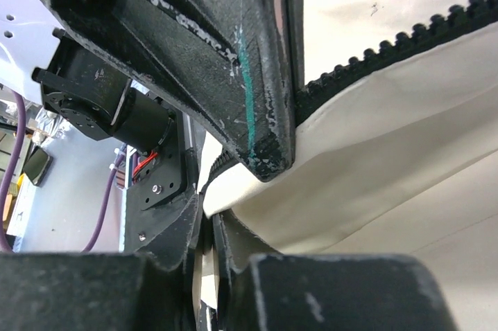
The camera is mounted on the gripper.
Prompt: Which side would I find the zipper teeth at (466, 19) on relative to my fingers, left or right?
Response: right

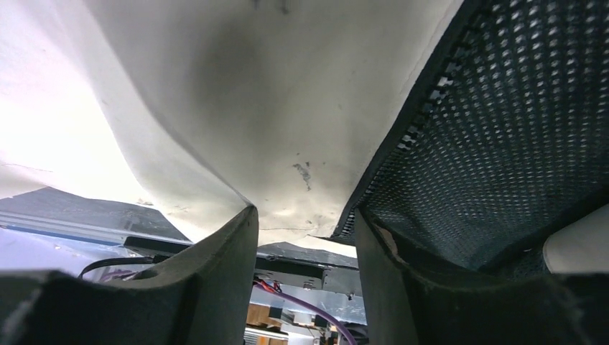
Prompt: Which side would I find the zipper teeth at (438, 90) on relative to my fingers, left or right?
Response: right

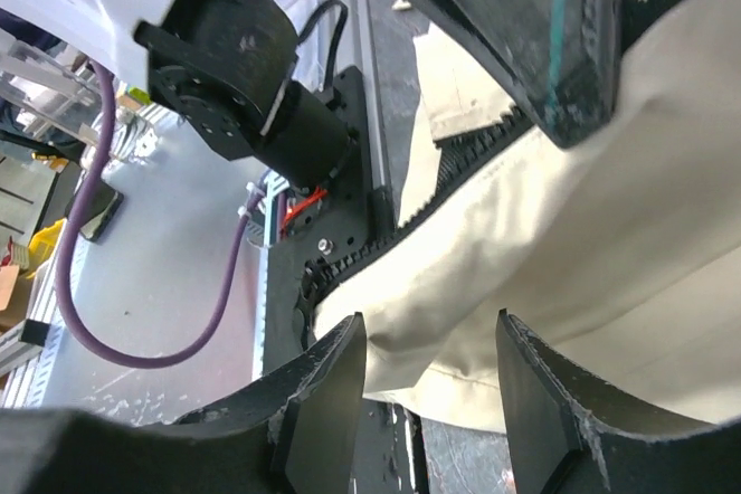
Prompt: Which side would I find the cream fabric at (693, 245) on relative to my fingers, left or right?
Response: right

